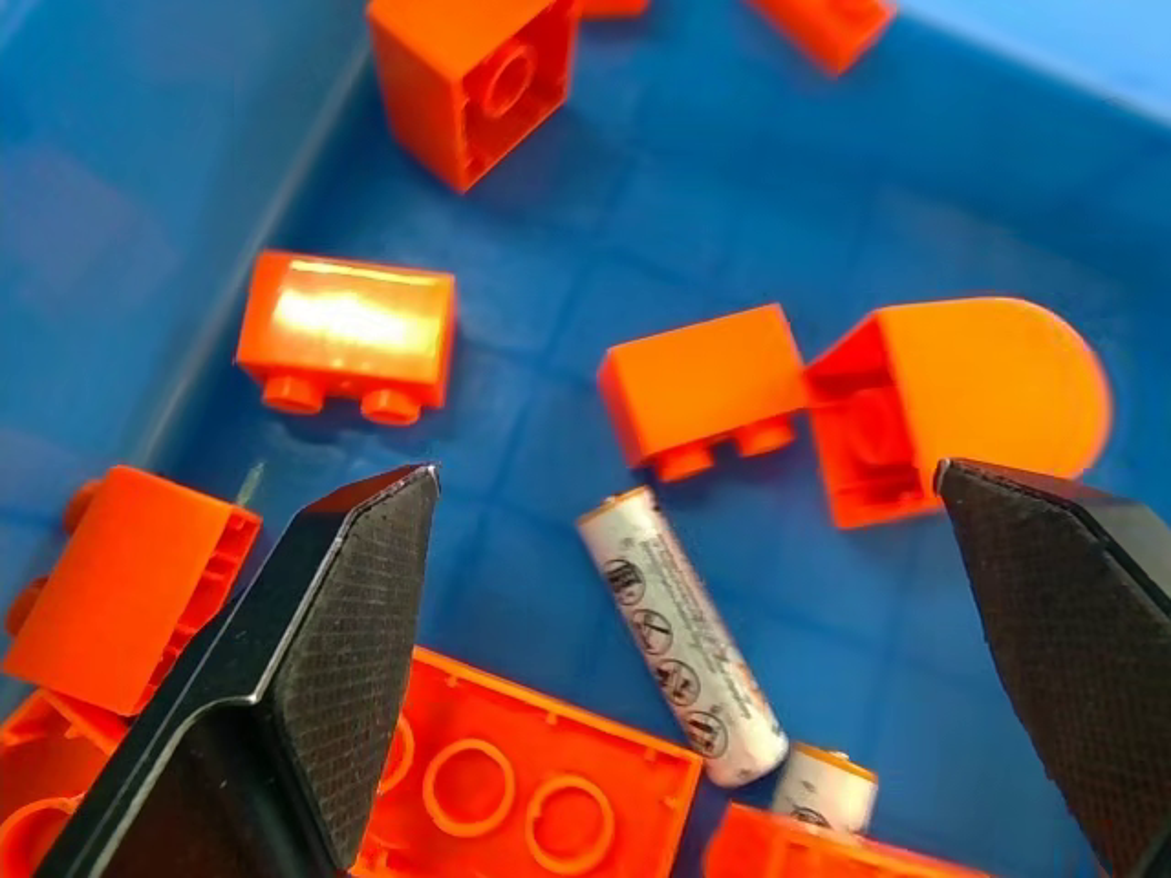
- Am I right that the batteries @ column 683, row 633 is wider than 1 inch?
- No.
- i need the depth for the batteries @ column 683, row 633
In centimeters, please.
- 12 centimeters.
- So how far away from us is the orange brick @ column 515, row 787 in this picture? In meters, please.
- 0.11 meters.
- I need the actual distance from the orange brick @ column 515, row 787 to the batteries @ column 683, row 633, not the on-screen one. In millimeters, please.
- 36 millimeters.
